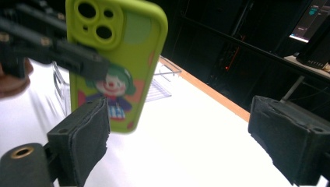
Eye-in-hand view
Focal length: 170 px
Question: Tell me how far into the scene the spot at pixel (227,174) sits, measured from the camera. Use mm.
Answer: Close to 282 mm.

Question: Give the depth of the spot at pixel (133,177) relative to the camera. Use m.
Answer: I'd estimate 0.234 m.

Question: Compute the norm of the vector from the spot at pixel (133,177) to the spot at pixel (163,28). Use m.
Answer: ~0.202 m

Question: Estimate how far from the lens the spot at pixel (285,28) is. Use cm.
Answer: 129.2 cm or so.

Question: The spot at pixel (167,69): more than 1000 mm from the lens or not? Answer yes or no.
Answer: No.

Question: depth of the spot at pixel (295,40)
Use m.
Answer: The spot at pixel (295,40) sits about 1.317 m away.

